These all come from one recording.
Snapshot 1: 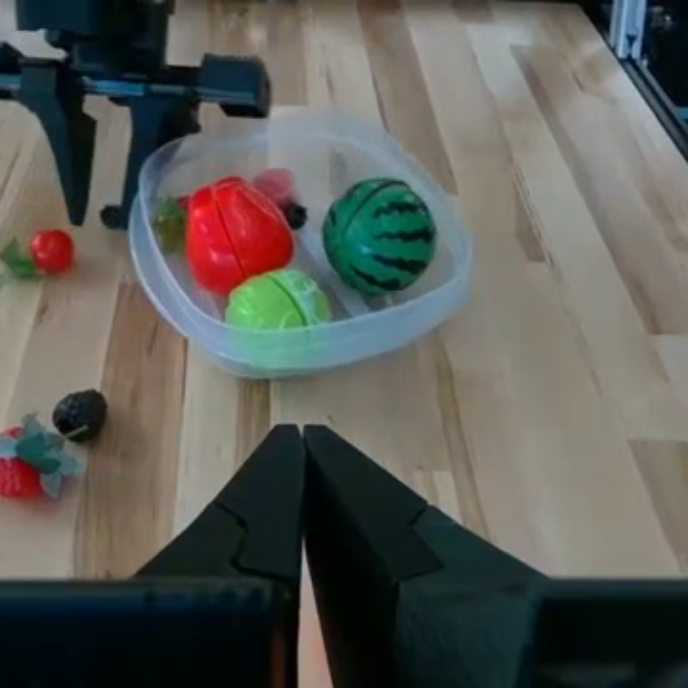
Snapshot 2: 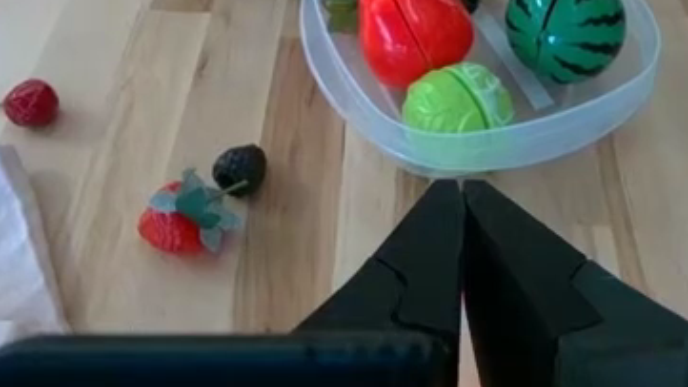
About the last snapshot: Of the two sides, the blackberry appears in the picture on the left.
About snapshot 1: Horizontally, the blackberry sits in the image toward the left.
